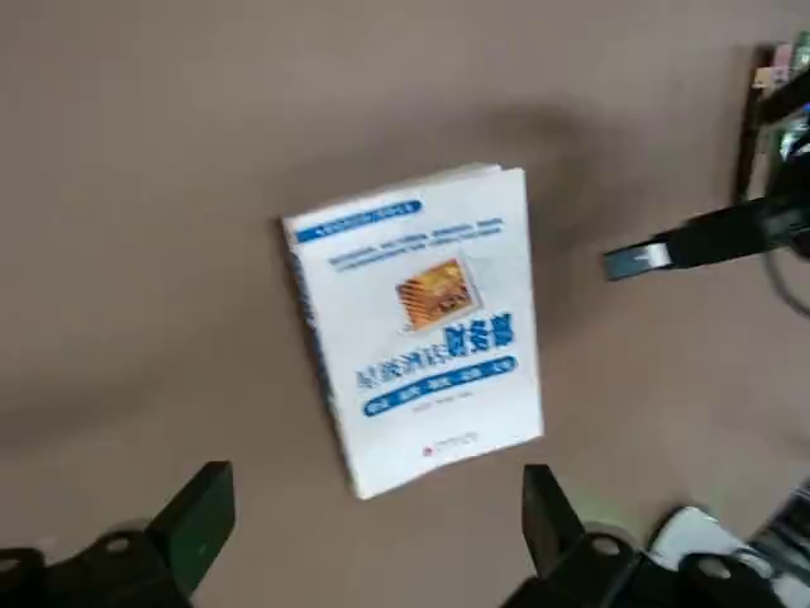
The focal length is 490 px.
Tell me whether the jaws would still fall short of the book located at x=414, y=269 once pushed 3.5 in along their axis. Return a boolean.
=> True
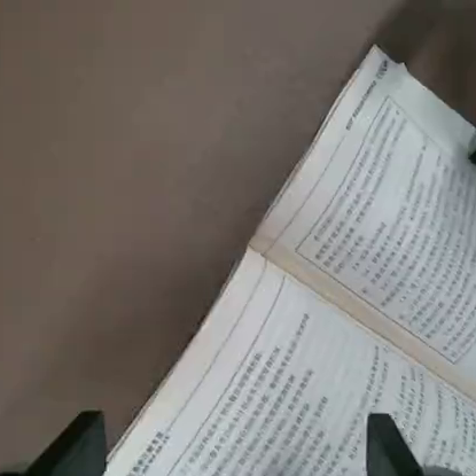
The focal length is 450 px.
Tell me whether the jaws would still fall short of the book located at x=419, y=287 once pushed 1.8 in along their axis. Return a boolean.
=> True
